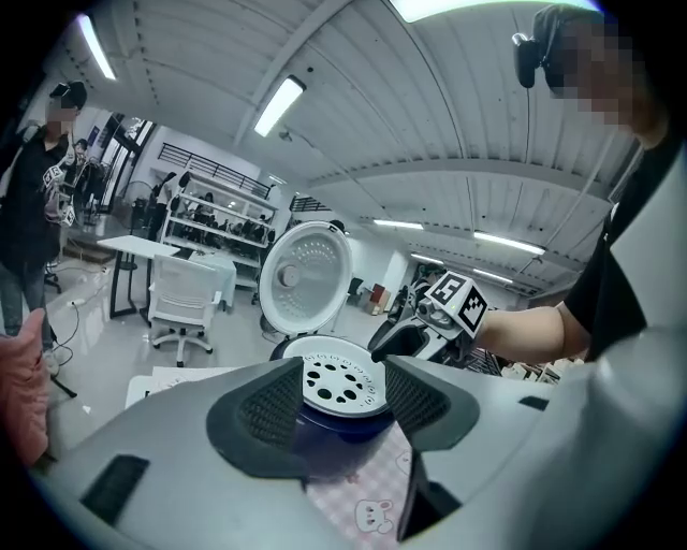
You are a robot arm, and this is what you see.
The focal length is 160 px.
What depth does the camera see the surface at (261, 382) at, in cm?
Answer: It's 6.0 cm away.
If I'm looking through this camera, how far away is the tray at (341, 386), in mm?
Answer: That's 290 mm.
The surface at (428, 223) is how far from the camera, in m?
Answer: I'd say 3.482 m.
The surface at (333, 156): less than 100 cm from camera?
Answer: No
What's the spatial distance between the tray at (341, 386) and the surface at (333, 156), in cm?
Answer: My estimate is 310.3 cm.
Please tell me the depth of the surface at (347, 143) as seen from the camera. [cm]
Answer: Depth: 196.8 cm.
